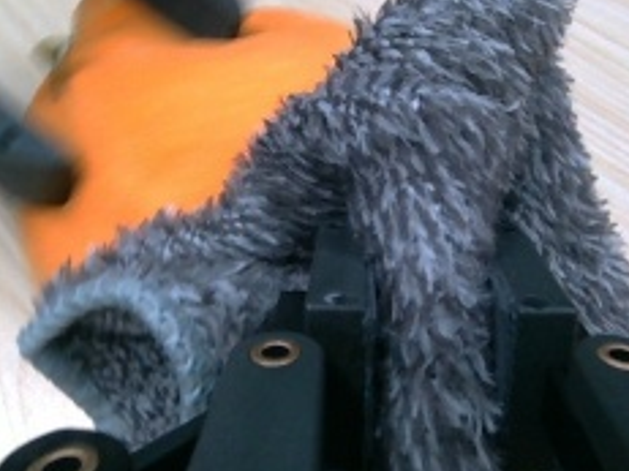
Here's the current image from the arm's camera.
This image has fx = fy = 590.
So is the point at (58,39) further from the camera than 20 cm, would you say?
yep
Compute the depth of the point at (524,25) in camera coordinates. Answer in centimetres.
about 8.8 cm
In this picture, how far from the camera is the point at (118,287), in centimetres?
about 9.3 cm
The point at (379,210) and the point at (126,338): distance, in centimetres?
about 4.6 cm
